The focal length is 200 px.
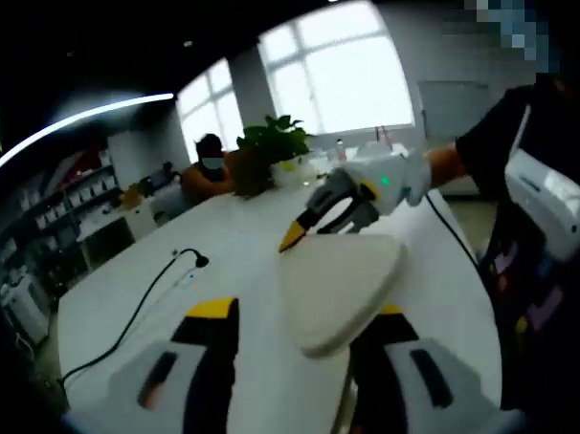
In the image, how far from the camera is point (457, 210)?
164.8 centimetres

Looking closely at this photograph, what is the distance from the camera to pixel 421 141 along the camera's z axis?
1.81 metres

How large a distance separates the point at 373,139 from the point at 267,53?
1.88 metres

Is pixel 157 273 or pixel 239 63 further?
pixel 239 63

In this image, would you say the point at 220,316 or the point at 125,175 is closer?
the point at 220,316

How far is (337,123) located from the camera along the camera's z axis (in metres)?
2.21

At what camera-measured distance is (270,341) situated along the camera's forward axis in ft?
0.77

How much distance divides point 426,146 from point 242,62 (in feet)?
8.99

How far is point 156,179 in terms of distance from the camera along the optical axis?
2.67 metres

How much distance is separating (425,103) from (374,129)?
710 mm

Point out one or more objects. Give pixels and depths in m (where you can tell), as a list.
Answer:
- lid (341, 286)
- potted plant (275, 141): 0.907 m
- seated person (207, 165): 1.308 m
- black cable (145, 299)

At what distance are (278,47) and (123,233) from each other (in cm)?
321.8

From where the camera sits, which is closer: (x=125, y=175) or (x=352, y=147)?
(x=352, y=147)

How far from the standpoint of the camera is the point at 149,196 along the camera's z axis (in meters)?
2.39

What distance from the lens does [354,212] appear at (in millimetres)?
243

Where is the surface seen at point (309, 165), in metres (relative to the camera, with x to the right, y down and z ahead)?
(0.096, -0.250, 0.957)

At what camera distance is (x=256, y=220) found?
667mm

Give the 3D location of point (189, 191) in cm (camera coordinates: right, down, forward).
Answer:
(-75.2, -18.3, 135.1)
